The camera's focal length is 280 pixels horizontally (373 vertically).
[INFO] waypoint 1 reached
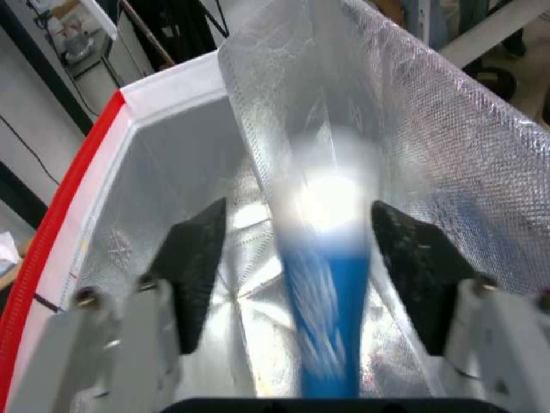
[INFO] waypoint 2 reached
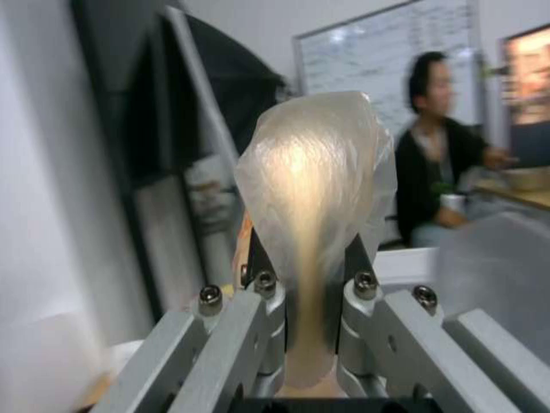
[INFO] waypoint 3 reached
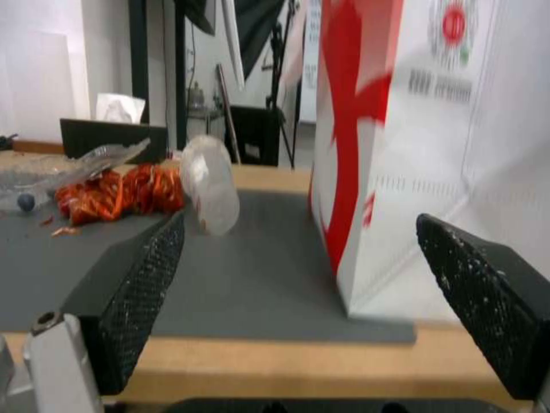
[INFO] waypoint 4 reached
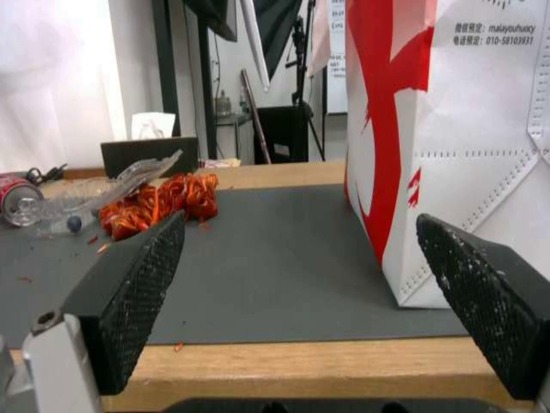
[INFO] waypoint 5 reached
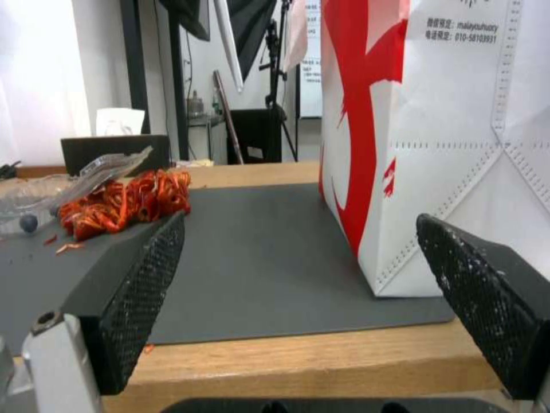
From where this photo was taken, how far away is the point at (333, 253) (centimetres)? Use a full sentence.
In this image, the depth of the point at (333, 253) is roughly 31.5 cm.
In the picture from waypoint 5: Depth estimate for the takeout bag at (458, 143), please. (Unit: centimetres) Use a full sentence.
The takeout bag at (458, 143) appears at a camera distance of 20.3 cm.
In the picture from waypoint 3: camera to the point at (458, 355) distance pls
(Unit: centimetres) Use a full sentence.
The point at (458, 355) lies at roughly 22.6 cm from the camera.
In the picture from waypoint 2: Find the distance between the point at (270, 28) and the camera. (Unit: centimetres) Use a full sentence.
The point at (270, 28) lies at roughly 234.3 cm from the camera.
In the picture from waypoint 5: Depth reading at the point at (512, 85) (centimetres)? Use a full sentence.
Relative to the camera, the point at (512, 85) sits at a depth of 19.6 cm.
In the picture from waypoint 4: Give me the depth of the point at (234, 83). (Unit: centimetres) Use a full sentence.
As far as I can tell, the point at (234, 83) is 259.3 cm from the camera.
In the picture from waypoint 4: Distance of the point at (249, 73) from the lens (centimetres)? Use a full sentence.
Measured from the camera, the point at (249, 73) is 262.3 cm away.
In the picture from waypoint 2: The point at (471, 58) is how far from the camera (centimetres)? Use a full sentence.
The distance between the lens and the point at (471, 58) is 229.5 cm.
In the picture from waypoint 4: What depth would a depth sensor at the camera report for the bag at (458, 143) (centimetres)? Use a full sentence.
The distance between the lens and the bag at (458, 143) is 19.6 cm.
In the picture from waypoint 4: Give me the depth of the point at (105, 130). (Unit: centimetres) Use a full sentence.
In camera coordinates, the point at (105, 130) has a depth of 78.2 cm.
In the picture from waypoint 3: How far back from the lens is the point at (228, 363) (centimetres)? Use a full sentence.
Relative to the camera, the point at (228, 363) sits at a depth of 20.3 cm.
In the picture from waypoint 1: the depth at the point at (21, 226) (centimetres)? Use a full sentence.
As far as I can tell, the point at (21, 226) is 74.4 cm from the camera.
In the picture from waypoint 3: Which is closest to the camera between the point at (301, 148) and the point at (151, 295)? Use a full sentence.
The point at (301, 148) and the point at (151, 295) differ in depth, and the closer of them is the point at (151, 295).
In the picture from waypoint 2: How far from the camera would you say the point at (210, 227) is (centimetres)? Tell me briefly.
The depth at the point at (210, 227) is 174.1 cm.
